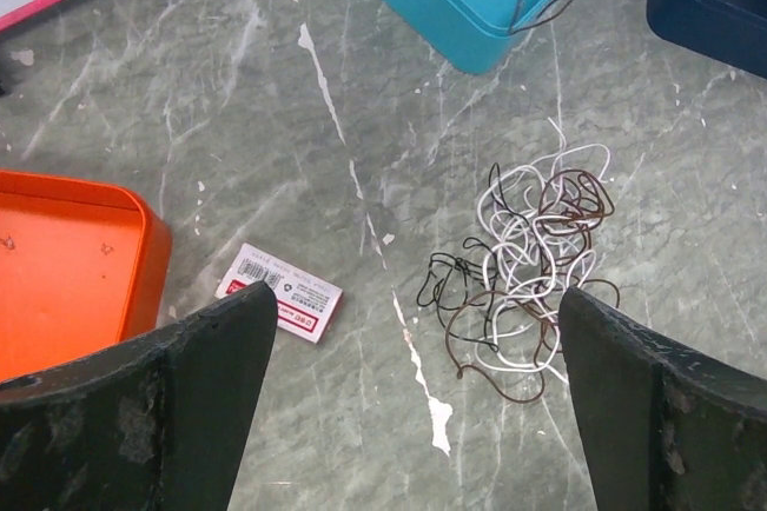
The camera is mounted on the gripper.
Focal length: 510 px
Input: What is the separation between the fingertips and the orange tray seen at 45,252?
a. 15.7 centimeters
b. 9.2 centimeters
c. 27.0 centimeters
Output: c
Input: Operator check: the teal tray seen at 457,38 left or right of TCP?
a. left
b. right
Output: b
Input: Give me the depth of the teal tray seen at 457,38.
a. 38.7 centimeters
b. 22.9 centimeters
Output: a
